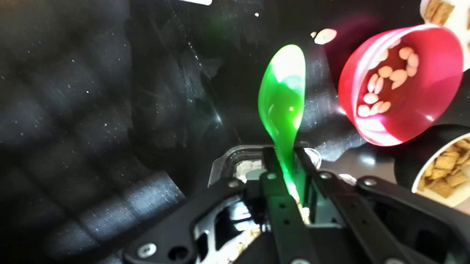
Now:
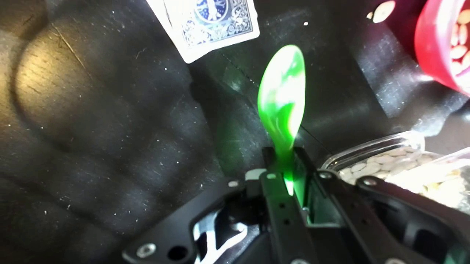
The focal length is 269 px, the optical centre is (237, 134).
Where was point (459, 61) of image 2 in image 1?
[370, 106]
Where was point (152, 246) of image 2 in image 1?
on the gripper
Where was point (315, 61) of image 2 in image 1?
[254, 52]
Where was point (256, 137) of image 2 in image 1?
[176, 99]
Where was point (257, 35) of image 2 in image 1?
[209, 3]
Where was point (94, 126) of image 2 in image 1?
[4, 16]
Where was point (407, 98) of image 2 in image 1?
[320, 120]
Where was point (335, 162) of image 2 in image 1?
[242, 151]
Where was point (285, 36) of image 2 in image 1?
[235, 18]
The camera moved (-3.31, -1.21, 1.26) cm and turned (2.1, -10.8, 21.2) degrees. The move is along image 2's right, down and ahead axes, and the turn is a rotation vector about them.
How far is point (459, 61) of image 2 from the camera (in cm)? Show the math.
Same point in image 1: (370, 106)
Lens distortion: small
Corrected for the turn = (370, 106) rotated by (-2.1, 10.8, -21.2) degrees = (417, 52)
Shift in x = 417 − 459 = -42 px
Pixels from centre = 417 − 237 = 180 px
Depth = (focal length × move right − pixels from centre × move ahead) ÷ shift = (269 × (-3.31) − 180 × 1.26) ÷ (-42) = (-890.39 − 226.8) ÷ (-42) = -1117.19 ÷ (-42) = 26.6 cm
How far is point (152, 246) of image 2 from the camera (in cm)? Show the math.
Same point in image 1: it moves with the camera, so can't triangulate
Depth by eye ≈ 8.4 cm
